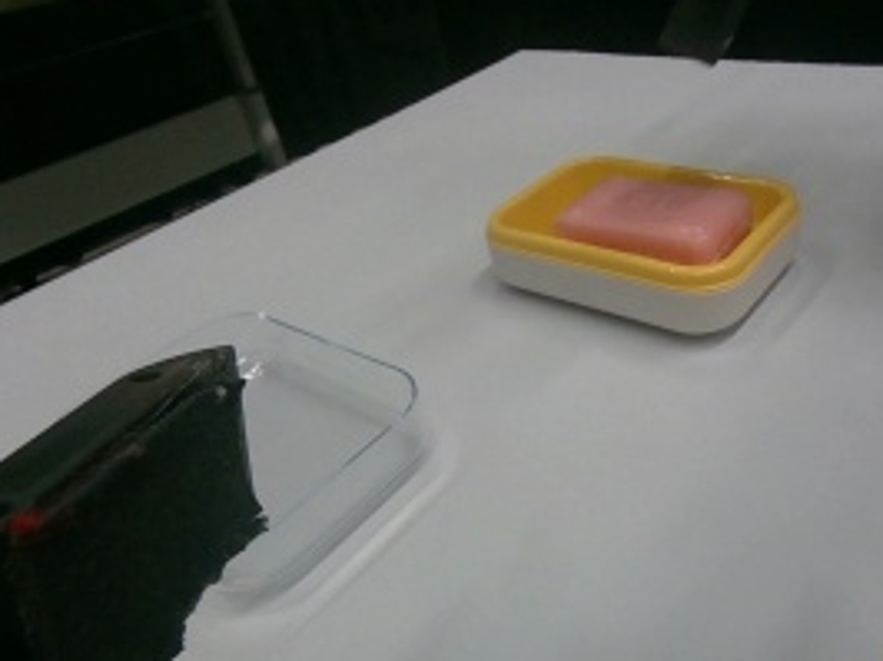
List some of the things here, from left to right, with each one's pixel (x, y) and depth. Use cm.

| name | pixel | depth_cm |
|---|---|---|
| clear plastic container | [333, 430] | 29.3 |
| yellow white soap dish | [526, 244] | 32.5 |
| pink soap bar | [685, 224] | 30.0 |

